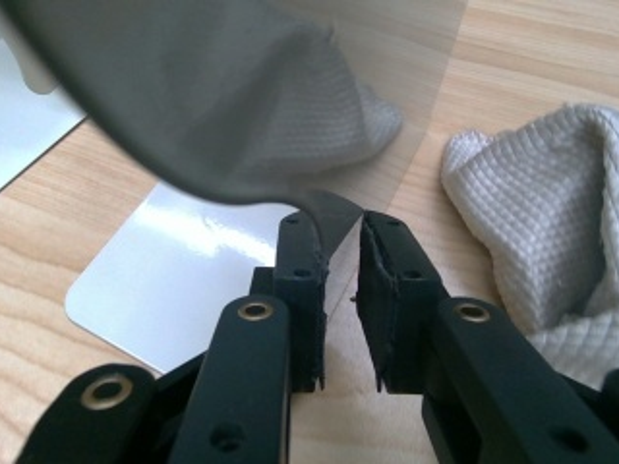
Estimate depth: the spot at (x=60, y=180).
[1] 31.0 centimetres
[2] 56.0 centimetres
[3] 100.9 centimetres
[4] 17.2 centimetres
4
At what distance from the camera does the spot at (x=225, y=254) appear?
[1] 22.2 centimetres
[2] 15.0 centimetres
2
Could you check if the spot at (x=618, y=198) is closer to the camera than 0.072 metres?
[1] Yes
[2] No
2
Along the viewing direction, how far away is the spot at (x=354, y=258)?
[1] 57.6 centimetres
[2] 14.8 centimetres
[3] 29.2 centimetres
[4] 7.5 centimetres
2
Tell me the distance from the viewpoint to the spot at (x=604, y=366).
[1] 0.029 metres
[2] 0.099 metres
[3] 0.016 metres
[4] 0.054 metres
2
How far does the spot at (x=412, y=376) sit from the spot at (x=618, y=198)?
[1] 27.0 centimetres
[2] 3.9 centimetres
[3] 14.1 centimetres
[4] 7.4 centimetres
4
